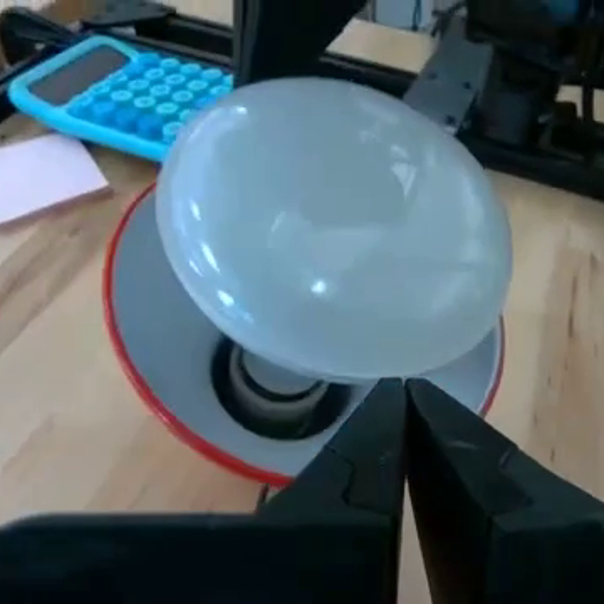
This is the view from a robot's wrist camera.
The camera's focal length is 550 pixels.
Check whether the width of the bulb at (334, 227) is under 200 mm. Reply YES or NO.

YES.

closest to cam between the blue calculator at (118, 94) and the bulb at (334, 227)? Reply in plain English.

The bulb, by the look of it.

